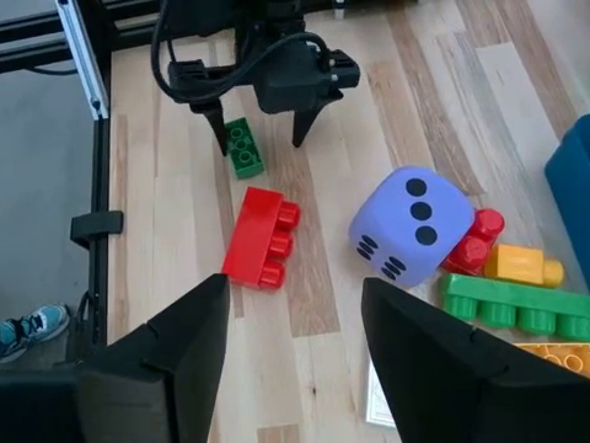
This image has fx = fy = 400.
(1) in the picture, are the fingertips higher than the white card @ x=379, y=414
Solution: yes
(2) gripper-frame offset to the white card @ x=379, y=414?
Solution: 9.1 centimetres to the right, 21.1 centimetres down, 16.0 centimetres forward
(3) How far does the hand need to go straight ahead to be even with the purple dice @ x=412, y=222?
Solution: ~20.9 centimetres
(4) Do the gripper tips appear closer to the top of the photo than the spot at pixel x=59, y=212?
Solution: no
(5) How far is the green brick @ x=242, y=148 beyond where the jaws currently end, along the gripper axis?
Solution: ~33.9 centimetres
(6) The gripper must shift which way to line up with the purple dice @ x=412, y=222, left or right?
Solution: right
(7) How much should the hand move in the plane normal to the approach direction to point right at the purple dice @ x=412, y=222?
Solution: 11.5 centimetres to the right, 5.7 centimetres down
